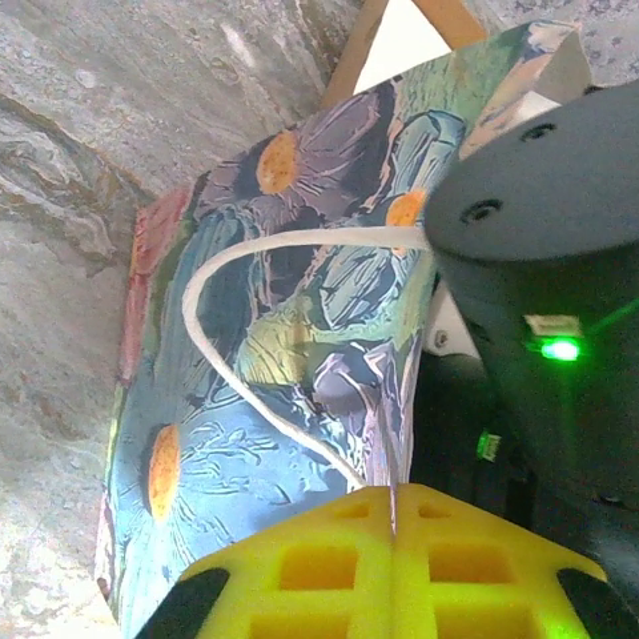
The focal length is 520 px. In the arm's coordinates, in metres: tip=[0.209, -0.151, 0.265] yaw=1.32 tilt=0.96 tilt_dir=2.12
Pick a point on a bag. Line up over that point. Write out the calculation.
Bag: pixel (257, 386)
Going straight down, the gripper lands at: (51, 450)
Gap right in the image: about 0.024 m
Gap up in the image: about 0.028 m
Image right, in the arm's axes = (cos(yaw), sin(yaw)) = (cos(1.32), sin(1.32)) = (0.248, 0.969)
Image up, in the arm's axes = (-sin(yaw), cos(yaw)) = (-0.969, 0.248)
Move = gap right * image right + gap up * image up = 0.024 * (0.248, 0.969) + 0.028 * (-0.969, 0.248) = (-0.021, 0.030) m
Goal = tip + move = (0.209, -0.151) + (-0.021, 0.030) = (0.188, -0.121) m
Distance to move = sqrt((-0.021)^2 + 0.030^2) = 0.037 m
Lined up before the move (within 0.02 m)? 0.037 >= 0.02, so no
